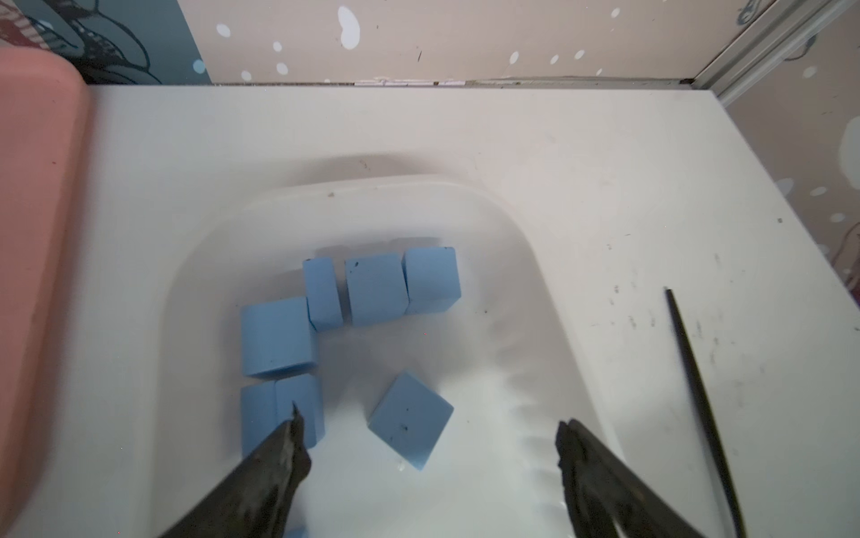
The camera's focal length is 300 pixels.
Are you pointing at the blue block at x=410, y=417 closely enough that the miss is under 2 in? Yes or no?

yes

